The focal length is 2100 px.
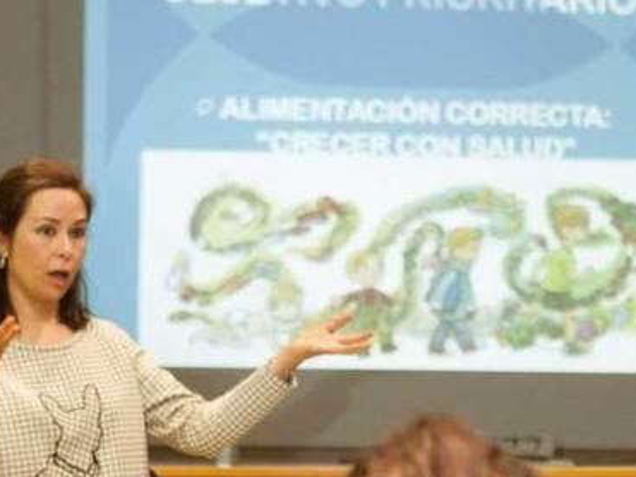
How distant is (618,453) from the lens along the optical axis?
7601 millimetres

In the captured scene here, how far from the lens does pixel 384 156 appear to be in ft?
24.7

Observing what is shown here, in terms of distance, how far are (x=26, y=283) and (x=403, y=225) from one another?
3.68 meters

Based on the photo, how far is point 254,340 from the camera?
7482mm

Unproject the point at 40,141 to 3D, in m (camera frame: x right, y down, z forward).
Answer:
(-1.00, -0.35, 7.61)

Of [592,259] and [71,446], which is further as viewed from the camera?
[592,259]

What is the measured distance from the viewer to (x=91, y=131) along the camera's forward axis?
7.51 m

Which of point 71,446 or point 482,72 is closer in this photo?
point 71,446

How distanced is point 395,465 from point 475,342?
19.5 ft

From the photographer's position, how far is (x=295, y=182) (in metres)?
7.51

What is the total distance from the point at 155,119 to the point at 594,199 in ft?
5.23

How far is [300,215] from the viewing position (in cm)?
754

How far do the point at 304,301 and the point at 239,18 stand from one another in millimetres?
1039

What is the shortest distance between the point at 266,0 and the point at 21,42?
90 centimetres

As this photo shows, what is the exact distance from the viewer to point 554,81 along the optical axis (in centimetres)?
761

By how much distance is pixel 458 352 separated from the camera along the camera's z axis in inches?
297

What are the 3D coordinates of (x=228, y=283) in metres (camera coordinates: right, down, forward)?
(-0.32, 0.16, 7.48)

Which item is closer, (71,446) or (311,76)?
(71,446)

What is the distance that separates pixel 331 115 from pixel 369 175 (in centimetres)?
25

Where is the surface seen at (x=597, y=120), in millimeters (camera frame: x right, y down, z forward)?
(1005, -422, 7545)

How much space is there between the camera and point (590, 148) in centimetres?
753
